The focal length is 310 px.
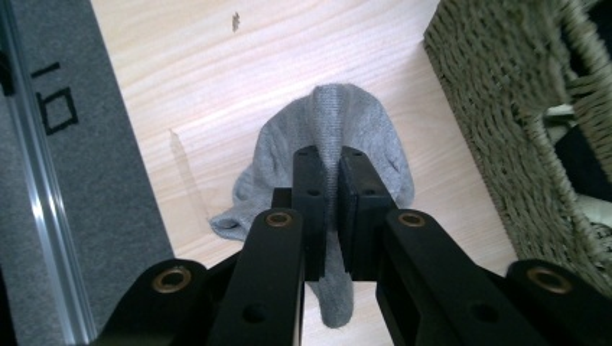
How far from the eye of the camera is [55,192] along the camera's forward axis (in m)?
0.942

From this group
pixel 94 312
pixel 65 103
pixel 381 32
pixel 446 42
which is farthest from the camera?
pixel 65 103

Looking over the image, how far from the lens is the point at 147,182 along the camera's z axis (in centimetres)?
91.9

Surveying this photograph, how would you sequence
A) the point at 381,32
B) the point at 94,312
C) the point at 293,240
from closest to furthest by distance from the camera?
1. the point at 293,240
2. the point at 381,32
3. the point at 94,312

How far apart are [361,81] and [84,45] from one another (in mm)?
1090

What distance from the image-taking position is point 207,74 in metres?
0.254

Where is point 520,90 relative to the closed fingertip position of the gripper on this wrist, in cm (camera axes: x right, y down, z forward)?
(10.0, -4.5, 4.8)

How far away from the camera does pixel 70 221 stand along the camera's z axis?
36.75 inches

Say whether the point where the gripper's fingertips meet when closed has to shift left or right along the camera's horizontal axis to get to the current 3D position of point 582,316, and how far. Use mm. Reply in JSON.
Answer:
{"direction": "right", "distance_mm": 36}

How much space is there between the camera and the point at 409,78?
23.9 centimetres

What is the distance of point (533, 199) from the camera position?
184mm

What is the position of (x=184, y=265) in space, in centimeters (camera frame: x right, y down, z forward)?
(-2.5, 1.9, 6.4)

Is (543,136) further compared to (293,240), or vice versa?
(543,136)

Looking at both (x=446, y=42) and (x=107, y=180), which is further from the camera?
(x=107, y=180)

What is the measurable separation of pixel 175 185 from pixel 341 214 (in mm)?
192

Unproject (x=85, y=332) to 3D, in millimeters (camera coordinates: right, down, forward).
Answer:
(-631, 456, 890)

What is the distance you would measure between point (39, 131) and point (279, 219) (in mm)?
1217

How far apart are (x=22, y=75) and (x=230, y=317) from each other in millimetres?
1328

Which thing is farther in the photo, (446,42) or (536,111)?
(446,42)

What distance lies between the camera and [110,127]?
0.944 metres

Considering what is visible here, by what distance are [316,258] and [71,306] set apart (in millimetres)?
1106

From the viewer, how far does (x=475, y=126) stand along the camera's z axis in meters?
0.212

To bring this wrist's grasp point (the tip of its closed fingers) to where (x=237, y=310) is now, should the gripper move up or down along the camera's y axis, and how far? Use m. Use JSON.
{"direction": "down", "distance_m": 0.020}

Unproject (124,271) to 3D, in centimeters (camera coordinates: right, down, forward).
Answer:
(-52.6, 28.6, 90.4)

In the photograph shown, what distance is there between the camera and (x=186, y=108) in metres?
0.253

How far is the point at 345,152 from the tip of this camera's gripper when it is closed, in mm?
11

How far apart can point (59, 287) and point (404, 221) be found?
1138 mm
